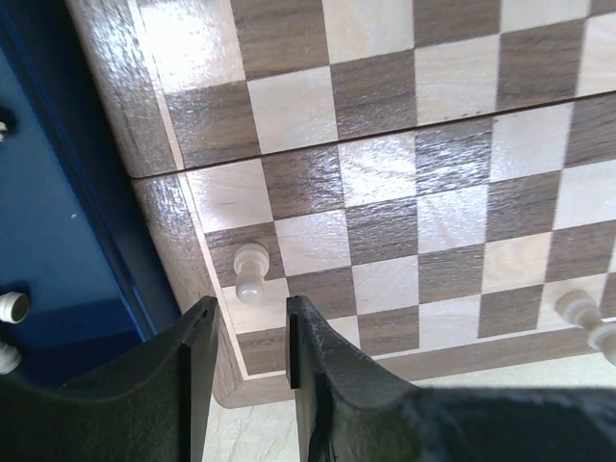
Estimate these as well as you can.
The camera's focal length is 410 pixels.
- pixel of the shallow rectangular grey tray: not in frame
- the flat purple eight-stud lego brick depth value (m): not in frame
